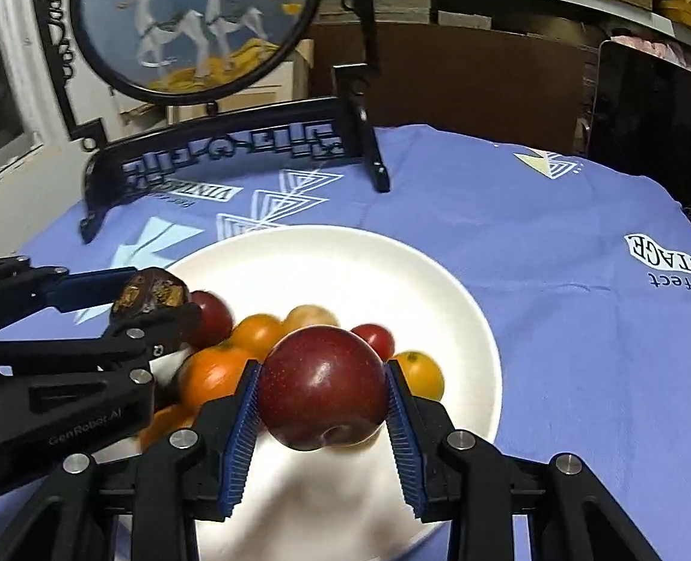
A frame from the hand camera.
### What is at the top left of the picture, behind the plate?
It is a round framed picture of white animals on an ornate black stand.

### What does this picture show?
Black robotic grippers work over a white plate of small round fruits on a blue tablecloth, with a framed picture on a black stand behind.

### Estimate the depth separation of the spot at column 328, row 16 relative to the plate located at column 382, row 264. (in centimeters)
69.9 centimeters

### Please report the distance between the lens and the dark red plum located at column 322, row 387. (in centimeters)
9.2 centimeters

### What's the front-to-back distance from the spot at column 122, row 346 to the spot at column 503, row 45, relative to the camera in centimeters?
68.8 centimeters

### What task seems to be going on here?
Picking up or placing fruit.

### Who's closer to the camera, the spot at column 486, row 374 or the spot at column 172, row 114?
The spot at column 486, row 374

